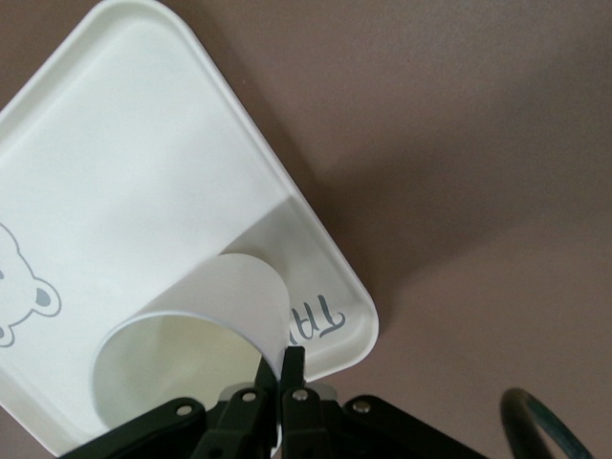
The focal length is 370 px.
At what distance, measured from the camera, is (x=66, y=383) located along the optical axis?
28.2cm

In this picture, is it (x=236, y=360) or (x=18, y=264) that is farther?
(x=18, y=264)

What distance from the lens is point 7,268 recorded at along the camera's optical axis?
0.807 feet

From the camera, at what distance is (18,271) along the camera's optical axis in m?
0.245

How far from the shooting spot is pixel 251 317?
0.471ft

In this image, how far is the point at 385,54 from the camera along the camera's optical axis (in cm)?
16.2

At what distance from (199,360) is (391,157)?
0.463 feet

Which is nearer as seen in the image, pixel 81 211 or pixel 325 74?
pixel 325 74

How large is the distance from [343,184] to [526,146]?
84 mm

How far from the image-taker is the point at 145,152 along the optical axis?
196 millimetres

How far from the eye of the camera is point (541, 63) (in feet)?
0.498

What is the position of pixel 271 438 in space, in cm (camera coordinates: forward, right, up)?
(12.3, -1.2, -6.9)

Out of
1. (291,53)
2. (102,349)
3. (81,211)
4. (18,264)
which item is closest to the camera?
(102,349)

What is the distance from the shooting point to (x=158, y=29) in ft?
0.558

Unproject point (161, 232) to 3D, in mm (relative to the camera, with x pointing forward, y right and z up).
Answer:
(214, -85, -1)

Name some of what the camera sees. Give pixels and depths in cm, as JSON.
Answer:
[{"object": "cup", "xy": [192, 330], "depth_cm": 19.8}, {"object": "tray", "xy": [116, 143], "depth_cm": 19.8}]

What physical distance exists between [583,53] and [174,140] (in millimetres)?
187

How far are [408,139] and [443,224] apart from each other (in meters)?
0.046
